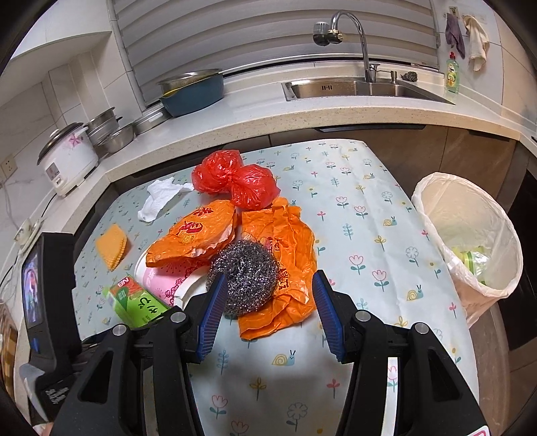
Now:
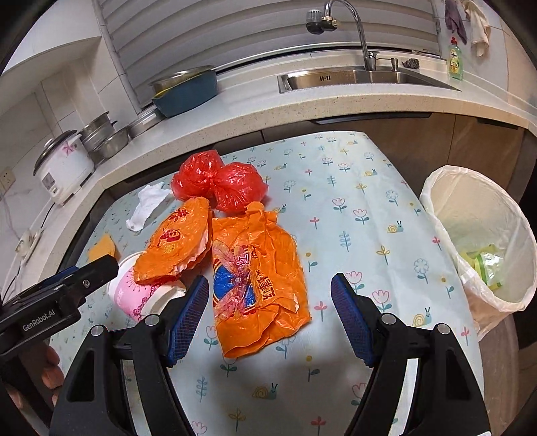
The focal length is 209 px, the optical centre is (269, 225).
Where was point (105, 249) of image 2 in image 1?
[114, 238]
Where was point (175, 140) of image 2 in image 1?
[187, 138]
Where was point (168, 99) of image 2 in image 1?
[176, 99]
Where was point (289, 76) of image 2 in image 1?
[293, 84]
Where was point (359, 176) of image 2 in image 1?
[359, 179]
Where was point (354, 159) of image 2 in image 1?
[355, 164]
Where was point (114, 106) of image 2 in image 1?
[120, 102]
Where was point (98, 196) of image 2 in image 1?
[104, 188]
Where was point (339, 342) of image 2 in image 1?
hidden
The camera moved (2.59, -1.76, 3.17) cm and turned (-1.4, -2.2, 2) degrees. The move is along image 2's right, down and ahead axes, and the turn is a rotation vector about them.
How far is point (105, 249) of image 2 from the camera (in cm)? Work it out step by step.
In image 1: (114, 238)
Lens distortion: too large to triangulate
Depth ≈ 30.2 cm
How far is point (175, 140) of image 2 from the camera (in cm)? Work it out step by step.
In image 1: (187, 138)
Lens distortion: too large to triangulate
Depth ≈ 39.7 cm
